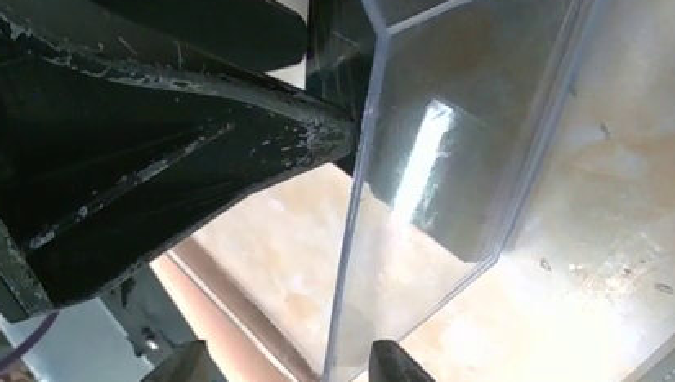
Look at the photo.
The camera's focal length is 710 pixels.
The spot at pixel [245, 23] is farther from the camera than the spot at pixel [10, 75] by 6.4 centimetres.
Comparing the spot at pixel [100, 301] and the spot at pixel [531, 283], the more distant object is the spot at pixel [100, 301].
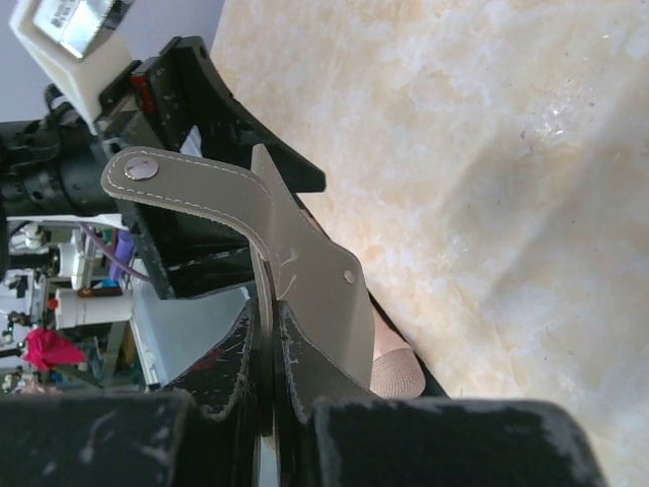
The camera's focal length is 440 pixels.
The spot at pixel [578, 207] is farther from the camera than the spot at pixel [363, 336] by 9.9 centimetres.
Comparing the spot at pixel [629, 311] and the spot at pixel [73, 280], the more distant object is the spot at pixel [73, 280].
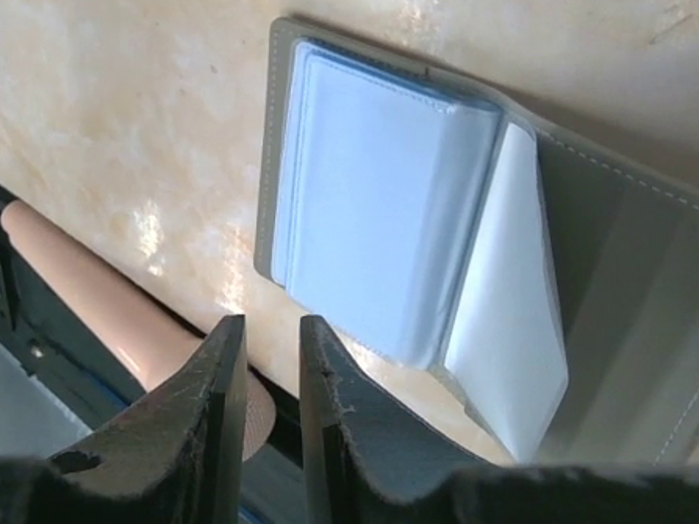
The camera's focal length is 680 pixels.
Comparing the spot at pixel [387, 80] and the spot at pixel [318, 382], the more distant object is the spot at pixel [387, 80].
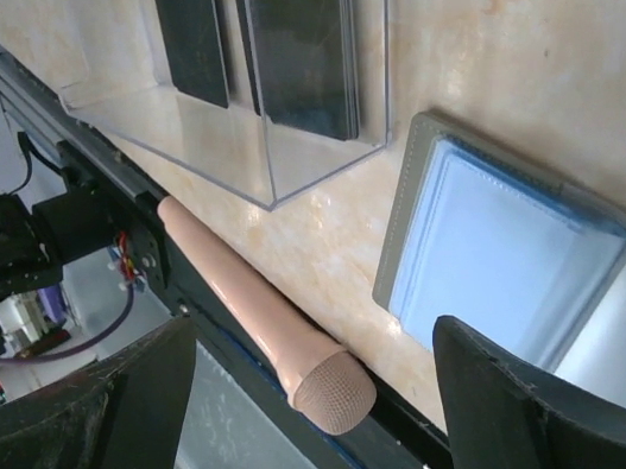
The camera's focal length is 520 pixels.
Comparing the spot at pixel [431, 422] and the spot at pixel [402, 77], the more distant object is the spot at pixel [431, 422].
